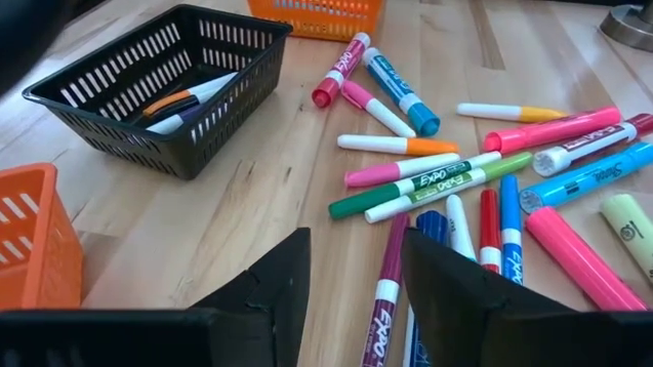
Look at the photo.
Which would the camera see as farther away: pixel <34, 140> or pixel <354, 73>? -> pixel <354, 73>
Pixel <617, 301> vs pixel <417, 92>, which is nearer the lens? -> pixel <617, 301>
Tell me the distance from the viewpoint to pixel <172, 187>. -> about 22.3 centimetres
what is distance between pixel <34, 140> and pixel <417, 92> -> about 31.3 centimetres
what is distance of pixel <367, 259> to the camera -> about 19.0 centimetres
